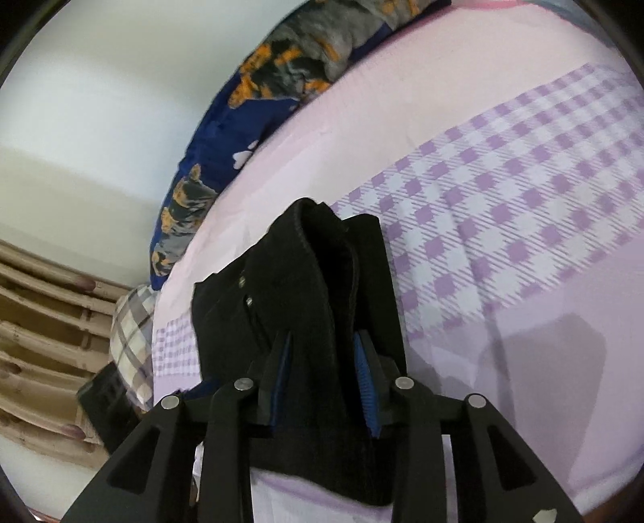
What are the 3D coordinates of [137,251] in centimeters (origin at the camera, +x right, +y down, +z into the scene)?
(-73.8, -8.9, 80.0)

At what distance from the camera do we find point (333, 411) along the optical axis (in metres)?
0.126

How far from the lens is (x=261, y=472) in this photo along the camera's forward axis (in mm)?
187

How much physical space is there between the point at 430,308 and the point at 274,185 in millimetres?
266

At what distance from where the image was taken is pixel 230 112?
1.065 feet

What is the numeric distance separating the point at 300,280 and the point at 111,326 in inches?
45.74

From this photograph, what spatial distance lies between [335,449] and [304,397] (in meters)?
0.040

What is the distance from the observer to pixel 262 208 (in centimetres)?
32.8

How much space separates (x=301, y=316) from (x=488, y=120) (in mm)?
203

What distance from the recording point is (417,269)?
0.152m

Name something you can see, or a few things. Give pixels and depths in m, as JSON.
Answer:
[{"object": "checked cushion", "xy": [133, 342], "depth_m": 0.686}]

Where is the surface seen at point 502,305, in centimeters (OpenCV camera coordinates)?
(9.8, 1.8, 10.7)

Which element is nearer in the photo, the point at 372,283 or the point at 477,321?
the point at 477,321

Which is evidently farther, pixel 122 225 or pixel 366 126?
pixel 122 225

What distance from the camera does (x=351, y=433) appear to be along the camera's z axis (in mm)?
115

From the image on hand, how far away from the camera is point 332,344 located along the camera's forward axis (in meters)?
0.135

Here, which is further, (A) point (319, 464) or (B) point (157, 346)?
(B) point (157, 346)

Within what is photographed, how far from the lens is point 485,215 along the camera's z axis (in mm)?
125
